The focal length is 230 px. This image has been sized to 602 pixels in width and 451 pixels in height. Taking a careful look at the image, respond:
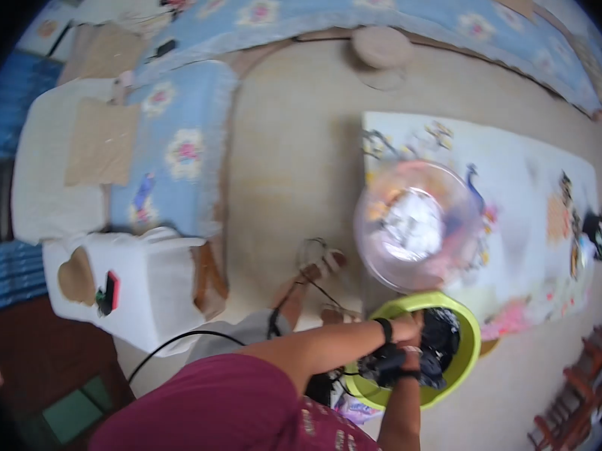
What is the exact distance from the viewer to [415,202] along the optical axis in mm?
588

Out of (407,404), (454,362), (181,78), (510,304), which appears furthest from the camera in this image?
(181,78)

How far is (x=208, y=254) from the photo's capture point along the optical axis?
3.355 feet

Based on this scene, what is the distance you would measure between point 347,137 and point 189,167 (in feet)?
2.320

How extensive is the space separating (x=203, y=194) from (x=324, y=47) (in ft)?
3.317

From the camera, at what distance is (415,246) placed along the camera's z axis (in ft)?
1.985

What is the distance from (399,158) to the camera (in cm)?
64.1

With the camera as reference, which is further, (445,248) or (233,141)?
(233,141)

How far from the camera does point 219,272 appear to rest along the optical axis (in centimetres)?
112.9

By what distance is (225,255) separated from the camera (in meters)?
1.209

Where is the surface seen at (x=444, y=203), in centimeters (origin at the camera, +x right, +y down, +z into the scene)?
(44.0, -7.2, 61.3)

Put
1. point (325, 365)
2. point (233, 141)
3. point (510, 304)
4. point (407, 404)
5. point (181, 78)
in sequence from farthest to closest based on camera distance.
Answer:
point (233, 141)
point (181, 78)
point (510, 304)
point (407, 404)
point (325, 365)

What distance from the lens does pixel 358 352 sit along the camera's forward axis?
31.4 centimetres

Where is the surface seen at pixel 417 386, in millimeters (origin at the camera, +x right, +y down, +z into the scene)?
(244, 341, 356)

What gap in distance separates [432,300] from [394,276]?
0.139m

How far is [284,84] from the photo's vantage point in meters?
1.046

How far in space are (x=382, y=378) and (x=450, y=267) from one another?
41.1 cm

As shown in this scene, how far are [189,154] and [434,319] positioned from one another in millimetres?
1018

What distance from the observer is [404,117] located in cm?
62.2

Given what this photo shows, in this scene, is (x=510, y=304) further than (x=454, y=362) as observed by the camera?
Yes

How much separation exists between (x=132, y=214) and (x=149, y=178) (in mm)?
188

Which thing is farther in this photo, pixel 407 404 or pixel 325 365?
pixel 407 404

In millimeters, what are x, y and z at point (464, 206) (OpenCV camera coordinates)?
(514, -68, 599)
